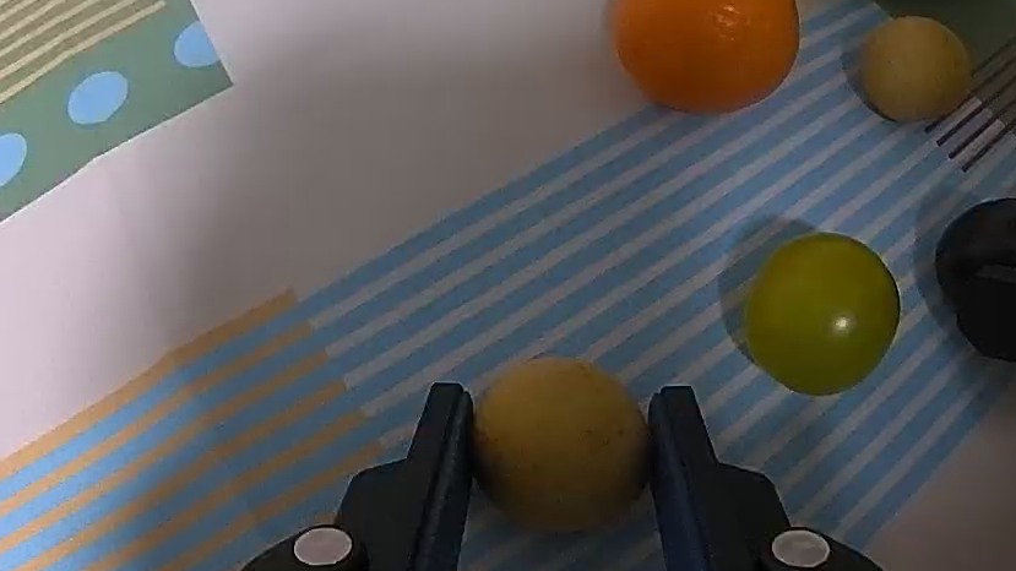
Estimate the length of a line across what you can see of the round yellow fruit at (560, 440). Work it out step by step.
Real size ≈ 2.6 cm
Endpoints: (560, 358), (560, 532)
Size in the image = 532 - 358 = 174 px
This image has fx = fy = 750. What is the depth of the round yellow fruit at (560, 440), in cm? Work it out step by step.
Distance from the camera = focal length · real size / size in the image = 750 · 2.6 / 174 = 11.2 cm
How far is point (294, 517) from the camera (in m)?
0.12
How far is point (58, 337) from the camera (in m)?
0.13
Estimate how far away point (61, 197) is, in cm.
14.4
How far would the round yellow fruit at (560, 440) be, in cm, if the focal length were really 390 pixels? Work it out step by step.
Distance from the camera = focal length · real size / size in the image = 390 · 2.6 / 174 = 5.8 cm
